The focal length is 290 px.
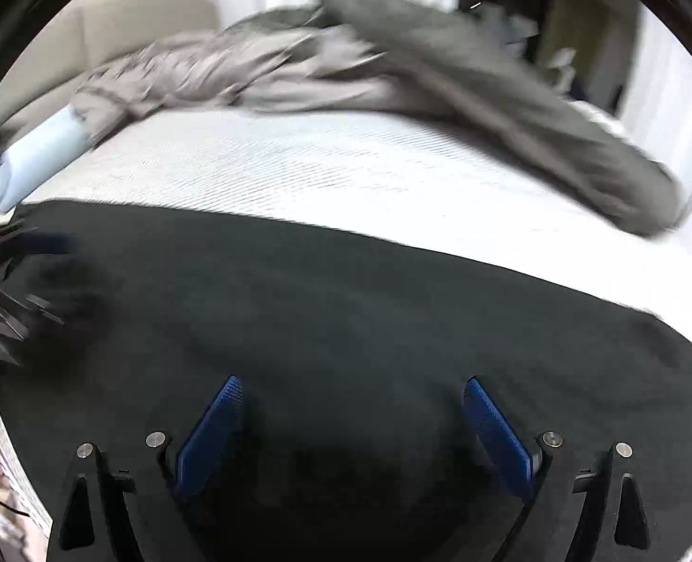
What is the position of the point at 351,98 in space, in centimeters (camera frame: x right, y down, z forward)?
(0.9, -32.3, 43.5)

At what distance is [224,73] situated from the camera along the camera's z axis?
0.429m

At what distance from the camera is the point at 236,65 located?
41.9 centimetres

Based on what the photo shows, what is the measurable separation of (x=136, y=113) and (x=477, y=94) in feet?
2.447

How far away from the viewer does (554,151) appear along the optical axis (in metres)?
0.303

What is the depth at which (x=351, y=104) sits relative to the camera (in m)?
0.443

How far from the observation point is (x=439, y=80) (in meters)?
0.348

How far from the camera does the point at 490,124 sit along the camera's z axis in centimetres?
34.8

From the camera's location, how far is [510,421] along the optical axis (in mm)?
73

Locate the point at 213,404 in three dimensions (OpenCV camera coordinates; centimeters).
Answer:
(-4.6, 4.2, 8.5)

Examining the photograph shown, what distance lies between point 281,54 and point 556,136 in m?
0.484

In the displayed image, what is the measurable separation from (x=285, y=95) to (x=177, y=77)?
302 mm

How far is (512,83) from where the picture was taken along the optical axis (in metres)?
0.269

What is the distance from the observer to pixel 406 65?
0.373 meters

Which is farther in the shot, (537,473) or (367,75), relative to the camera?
(367,75)

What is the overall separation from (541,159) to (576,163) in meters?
0.059

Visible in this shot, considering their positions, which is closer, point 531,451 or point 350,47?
point 531,451

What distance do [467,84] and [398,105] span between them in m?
0.153

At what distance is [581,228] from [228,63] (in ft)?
2.155

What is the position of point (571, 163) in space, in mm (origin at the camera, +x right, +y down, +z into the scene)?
(322, -175, 295)

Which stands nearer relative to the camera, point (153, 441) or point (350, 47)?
point (153, 441)
